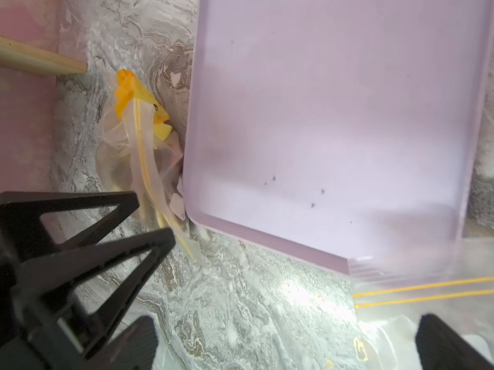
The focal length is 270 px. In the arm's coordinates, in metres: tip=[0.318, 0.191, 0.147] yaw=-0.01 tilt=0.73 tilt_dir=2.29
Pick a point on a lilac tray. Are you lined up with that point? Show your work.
Lilac tray: at (344, 36)
Going straight down, the gripper lands at: (357, 270)
Offset right in the image ≈ -0.018 m
Offset up in the image ≈ 0.166 m
Image right, in the arm's axes = (cos(yaw), sin(yaw)) = (cos(-0.01), sin(-0.01)) = (1.000, -0.010)
Image up, in the arm's axes = (-sin(yaw), cos(yaw)) = (0.010, 1.000)
Move = offset right × image right + offset up × image up = -0.018 × (1.000, -0.010) + 0.166 × (0.010, 1.000) = (-0.016, 0.166) m
Goal = tip + move = (0.318, 0.191) + (-0.016, 0.166) = (0.302, 0.357) m
Length of the move = √((-0.016)² + 0.166²) = 0.167 m
Lined up (within 0.02 m)? 0.167 ≥ 0.02, so no
